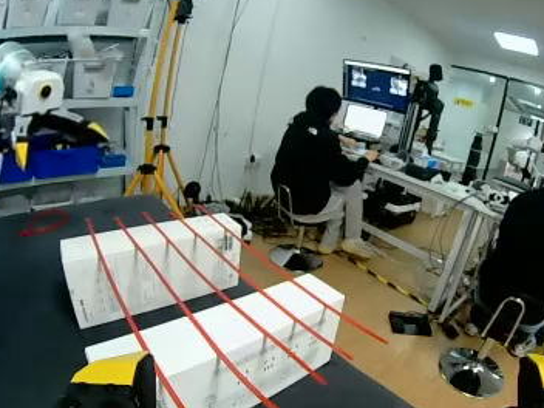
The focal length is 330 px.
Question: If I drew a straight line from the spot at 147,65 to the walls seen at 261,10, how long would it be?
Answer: 140.3 cm.

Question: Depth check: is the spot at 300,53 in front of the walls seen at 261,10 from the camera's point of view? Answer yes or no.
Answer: No.

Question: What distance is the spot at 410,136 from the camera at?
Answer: 295.5 cm.

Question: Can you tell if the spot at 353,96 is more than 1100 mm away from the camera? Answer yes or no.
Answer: Yes.

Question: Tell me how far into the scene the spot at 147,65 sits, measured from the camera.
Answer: 175.3 cm.

